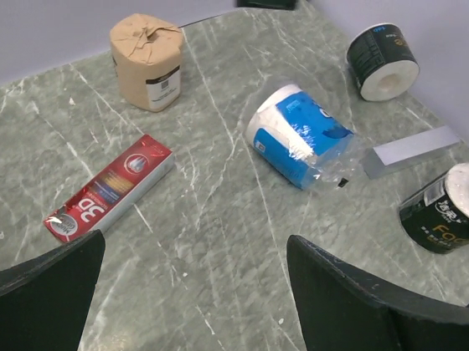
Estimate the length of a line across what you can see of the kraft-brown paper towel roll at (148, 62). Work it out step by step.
True size: about 9.8 cm
Opposite edges: (115, 61), (180, 64)
Size in pixels = sqrt((180 - 115)^2 + (64 - 61)^2) = 65 px
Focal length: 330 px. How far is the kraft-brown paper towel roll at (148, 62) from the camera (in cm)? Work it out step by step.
Distance = focal length * true size / size in pixels = 330 * 9.8 / 65 = 49.8 cm
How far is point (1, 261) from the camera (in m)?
0.430
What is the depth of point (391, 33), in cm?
58.6
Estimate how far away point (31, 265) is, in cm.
10.2
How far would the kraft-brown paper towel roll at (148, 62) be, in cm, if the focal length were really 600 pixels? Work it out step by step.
Distance = focal length * true size / size in pixels = 600 * 9.8 / 65 = 90.5 cm
